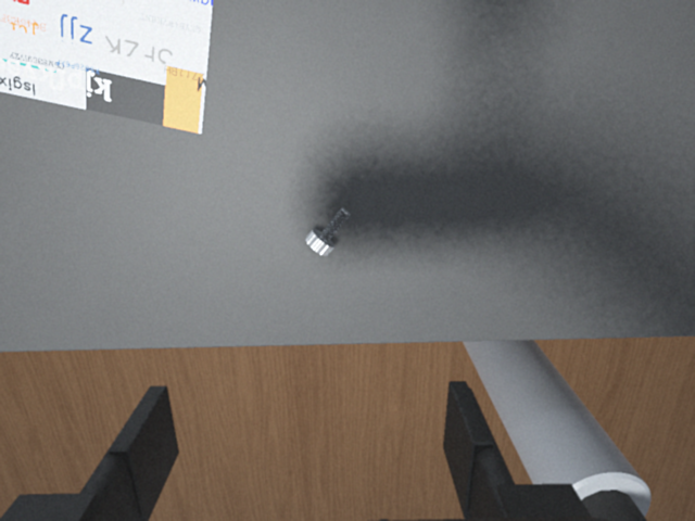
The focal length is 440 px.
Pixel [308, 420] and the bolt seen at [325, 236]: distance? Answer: 135.1 centimetres
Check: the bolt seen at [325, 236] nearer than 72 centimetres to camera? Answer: Yes
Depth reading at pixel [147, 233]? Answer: 30.0 centimetres
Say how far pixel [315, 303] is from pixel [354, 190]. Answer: 9.0 centimetres
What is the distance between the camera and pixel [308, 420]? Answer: 150.9 centimetres
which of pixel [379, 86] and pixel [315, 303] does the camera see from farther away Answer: Pixel [315, 303]
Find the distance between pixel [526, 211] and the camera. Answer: 30.3 centimetres
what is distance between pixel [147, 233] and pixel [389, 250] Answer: 16.9 centimetres
